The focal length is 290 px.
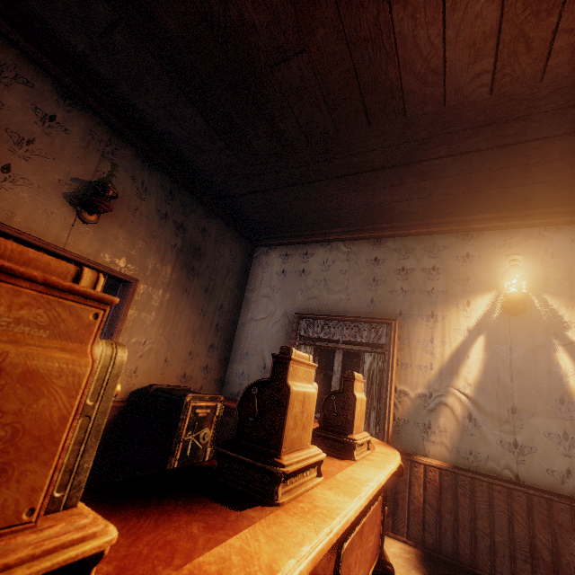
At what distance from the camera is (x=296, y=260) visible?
16.7ft

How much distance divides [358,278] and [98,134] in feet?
12.3

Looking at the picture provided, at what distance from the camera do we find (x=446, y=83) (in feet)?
7.74

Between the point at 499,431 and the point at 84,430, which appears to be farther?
the point at 499,431

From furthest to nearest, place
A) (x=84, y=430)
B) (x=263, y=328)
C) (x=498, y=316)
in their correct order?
1. (x=263, y=328)
2. (x=498, y=316)
3. (x=84, y=430)

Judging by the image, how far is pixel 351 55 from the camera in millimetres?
2285

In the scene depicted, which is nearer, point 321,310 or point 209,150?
point 209,150

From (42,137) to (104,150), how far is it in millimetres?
565

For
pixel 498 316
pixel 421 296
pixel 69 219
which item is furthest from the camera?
pixel 421 296

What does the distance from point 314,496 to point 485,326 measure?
3.20m

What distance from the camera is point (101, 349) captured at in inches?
24.3

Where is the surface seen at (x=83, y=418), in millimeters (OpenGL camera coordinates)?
(-414, -265, -583)

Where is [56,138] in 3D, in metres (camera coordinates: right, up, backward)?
(-2.24, 1.44, -2.78)

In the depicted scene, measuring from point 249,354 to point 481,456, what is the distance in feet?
10.9

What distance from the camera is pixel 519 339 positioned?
3.27 m

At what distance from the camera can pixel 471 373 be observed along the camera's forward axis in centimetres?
337

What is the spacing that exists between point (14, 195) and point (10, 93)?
87 centimetres

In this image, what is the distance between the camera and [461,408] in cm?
330

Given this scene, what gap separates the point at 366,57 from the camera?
228 cm

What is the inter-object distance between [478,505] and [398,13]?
14.4ft

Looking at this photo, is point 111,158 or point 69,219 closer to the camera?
point 69,219

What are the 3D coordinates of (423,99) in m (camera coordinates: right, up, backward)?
(1.19, 1.65, -2.52)

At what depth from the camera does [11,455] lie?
464 mm
